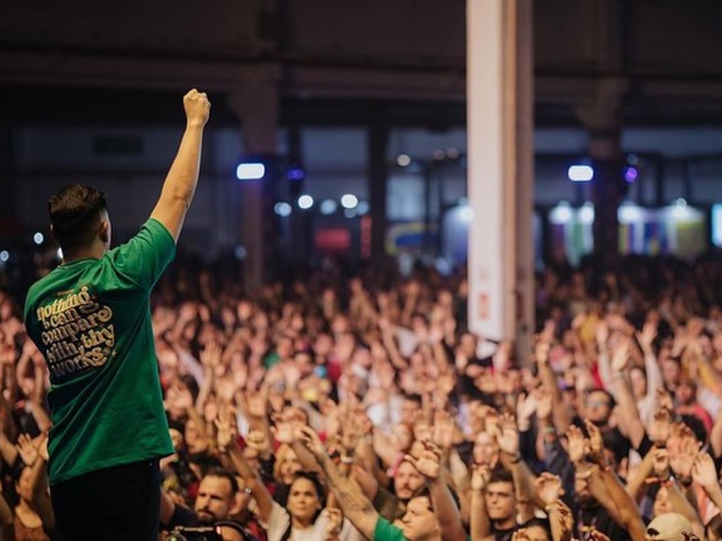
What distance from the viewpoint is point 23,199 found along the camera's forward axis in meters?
35.8

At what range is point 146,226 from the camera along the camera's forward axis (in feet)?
11.8

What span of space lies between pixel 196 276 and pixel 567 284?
545 cm

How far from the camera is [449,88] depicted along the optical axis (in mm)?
19304

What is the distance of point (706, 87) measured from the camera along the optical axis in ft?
69.4

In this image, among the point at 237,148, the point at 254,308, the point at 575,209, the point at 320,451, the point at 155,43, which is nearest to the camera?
the point at 320,451

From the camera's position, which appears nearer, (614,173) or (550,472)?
(550,472)

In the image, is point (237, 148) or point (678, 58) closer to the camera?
point (678, 58)

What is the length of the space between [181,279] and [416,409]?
368 inches

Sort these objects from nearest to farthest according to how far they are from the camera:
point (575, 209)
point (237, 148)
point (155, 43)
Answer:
point (155, 43), point (575, 209), point (237, 148)

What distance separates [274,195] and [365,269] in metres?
2.82

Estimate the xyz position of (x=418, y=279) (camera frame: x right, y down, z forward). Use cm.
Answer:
(79, 13, 1811)

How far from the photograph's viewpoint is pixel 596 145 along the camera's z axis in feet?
66.5

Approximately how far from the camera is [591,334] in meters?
12.7

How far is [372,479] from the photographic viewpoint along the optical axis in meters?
6.87

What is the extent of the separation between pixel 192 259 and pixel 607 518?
1740cm

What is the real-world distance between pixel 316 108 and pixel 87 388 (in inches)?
867

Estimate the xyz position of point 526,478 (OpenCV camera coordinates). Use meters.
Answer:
(0.83, 1.04, 6.53)

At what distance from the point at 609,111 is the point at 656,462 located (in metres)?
14.6

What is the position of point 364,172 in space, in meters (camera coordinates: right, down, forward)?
(0.10, -2.90, 38.88)

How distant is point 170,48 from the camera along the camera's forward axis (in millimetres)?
18046

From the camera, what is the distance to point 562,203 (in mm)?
30763

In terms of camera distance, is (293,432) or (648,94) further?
(648,94)
